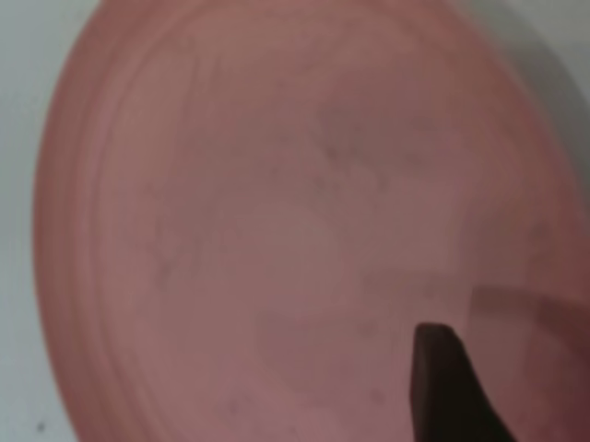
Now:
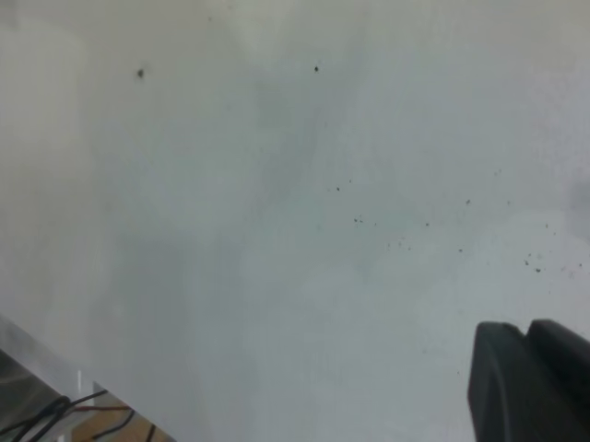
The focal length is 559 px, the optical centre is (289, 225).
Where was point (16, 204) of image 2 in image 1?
out of view
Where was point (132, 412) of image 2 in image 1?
out of view
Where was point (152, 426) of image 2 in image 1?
out of view
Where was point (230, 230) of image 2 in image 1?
out of view
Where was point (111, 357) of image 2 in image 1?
out of view
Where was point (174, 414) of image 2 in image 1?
out of view
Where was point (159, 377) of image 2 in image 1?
out of view
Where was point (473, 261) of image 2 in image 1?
out of view
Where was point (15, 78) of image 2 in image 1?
out of view
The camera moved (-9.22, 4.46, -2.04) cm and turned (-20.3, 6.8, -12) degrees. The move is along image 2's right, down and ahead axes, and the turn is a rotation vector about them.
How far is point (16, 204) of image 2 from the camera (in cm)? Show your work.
In image 1: out of view, so can't triangulate
Estimated depth: about 40.6 cm
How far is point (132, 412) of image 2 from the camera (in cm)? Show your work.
In image 1: out of view, so can't triangulate
Estimated depth: about 41.1 cm
